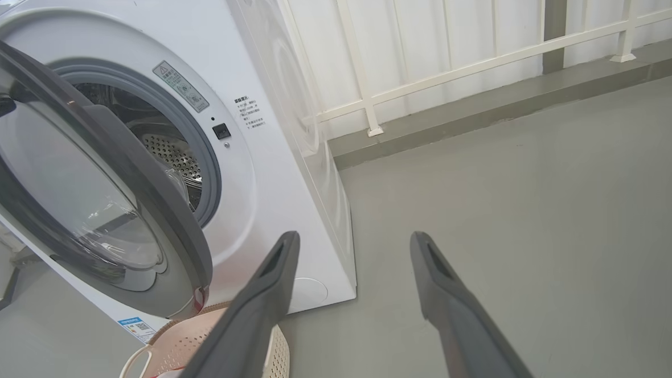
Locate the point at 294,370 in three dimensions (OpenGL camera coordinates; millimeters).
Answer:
(-77, -338, -509)

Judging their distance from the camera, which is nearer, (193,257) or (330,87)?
(193,257)

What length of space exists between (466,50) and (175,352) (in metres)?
1.299

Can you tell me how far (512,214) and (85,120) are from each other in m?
0.759

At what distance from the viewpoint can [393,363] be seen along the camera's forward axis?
454 millimetres

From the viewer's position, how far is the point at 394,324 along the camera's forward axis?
0.512 meters

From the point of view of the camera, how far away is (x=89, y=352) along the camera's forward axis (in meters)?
0.753

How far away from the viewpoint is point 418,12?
99.5cm

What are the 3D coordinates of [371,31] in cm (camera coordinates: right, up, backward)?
(13.2, 58.0, -102.2)

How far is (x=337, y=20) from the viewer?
991 mm

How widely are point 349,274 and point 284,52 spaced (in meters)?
0.469

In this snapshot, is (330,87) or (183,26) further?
(330,87)

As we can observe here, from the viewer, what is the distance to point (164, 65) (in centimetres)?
37.5

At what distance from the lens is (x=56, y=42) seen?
1.152 feet

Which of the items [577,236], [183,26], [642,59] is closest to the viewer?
[183,26]

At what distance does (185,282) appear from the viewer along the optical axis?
34.4cm

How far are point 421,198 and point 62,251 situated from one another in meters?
0.810

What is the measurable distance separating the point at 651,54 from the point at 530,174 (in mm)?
713

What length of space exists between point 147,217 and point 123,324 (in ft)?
1.707

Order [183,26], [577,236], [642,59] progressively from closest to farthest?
[183,26]
[577,236]
[642,59]

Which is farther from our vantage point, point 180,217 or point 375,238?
point 375,238

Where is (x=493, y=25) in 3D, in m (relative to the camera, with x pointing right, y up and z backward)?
(0.588, 0.612, -1.006)

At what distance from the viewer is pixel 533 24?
0.996m
